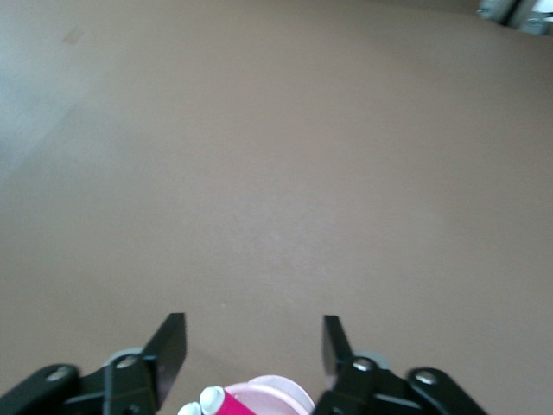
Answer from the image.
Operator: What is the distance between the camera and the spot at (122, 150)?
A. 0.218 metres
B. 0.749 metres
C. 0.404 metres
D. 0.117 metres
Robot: C
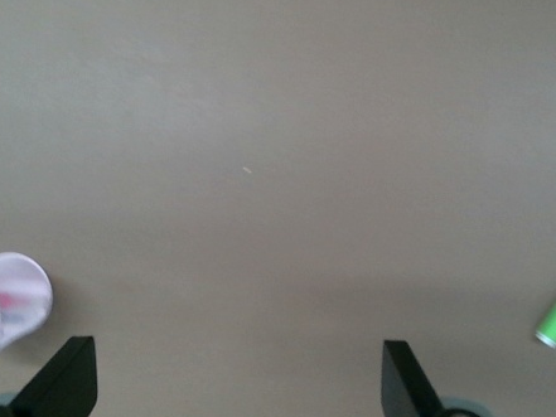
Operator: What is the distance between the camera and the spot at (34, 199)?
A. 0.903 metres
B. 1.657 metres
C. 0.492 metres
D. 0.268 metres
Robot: C
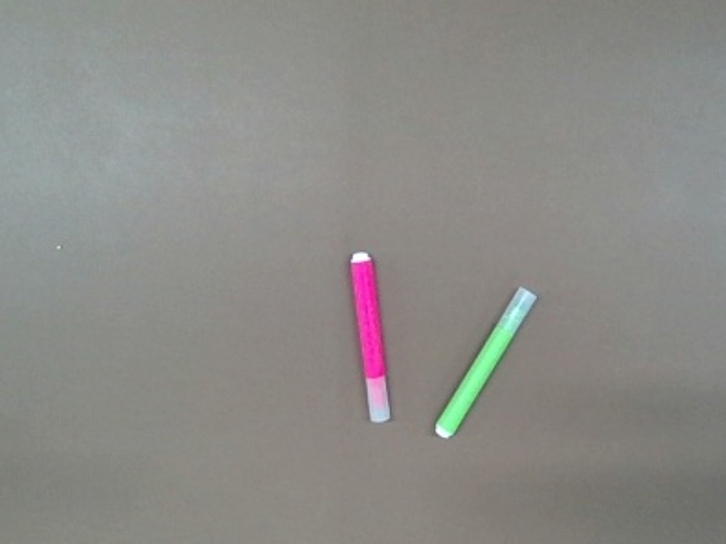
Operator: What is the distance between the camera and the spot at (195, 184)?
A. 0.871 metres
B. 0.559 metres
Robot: B
